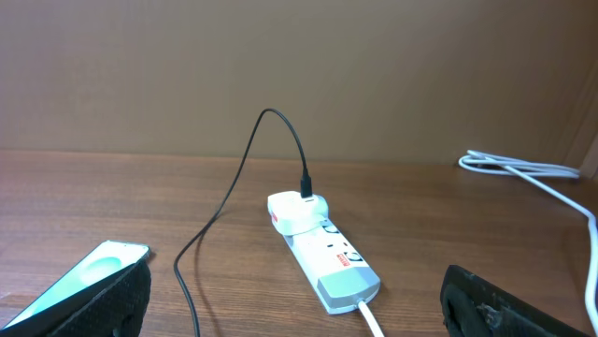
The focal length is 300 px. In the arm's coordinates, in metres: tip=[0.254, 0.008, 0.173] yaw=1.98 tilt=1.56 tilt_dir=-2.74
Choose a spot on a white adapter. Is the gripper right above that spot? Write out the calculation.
White adapter: pixel (299, 211)
Where the gripper would land: below the picture
Gap right in the picture ~ 0.006 m
Gap up in the picture ~ 0.240 m
Picture right, in the arm's axes = (cos(yaw), sin(yaw)) = (cos(1.98), sin(1.98)) = (-0.398, 0.917)
Picture up, in the arm's axes = (-sin(yaw), cos(yaw)) = (-0.917, -0.398)
Move = gap right * picture right + gap up * picture up = 0.006 * (-0.398, 0.917) + 0.240 * (-0.917, -0.398) = (-0.222, -0.090) m
Target = tip + move = (0.254, 0.008) + (-0.222, -0.090) = (0.032, -0.082) m
Distance to move = sqrt((-0.222)**2 + (-0.090)**2) = 0.240 m
Lined up (within 0.02 m)? 0.240 >= 0.02, so no
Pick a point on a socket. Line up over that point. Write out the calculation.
Socket: pixel (322, 248)
Where the gripper would land: below the picture
Gap right in the picture ~ 0.034 m
Gap up in the picture ~ 0.210 m
Picture right, in the arm's axes = (cos(yaw), sin(yaw)) = (cos(1.98), sin(1.98)) = (-0.398, 0.917)
Picture up, in the arm's axes = (-sin(yaw), cos(yaw)) = (-0.917, -0.398)
Move = gap right * picture right + gap up * picture up = 0.034 * (-0.398, 0.917) + 0.210 * (-0.917, -0.398) = (-0.206, -0.052) m
Target = tip + move = (0.254, 0.008) + (-0.206, -0.052) = (0.048, -0.044) m
Distance to move = sqrt((-0.206)**2 + (-0.052)**2) = 0.212 m
Lined up already (within 0.02 m)? 0.212 >= 0.02, so no
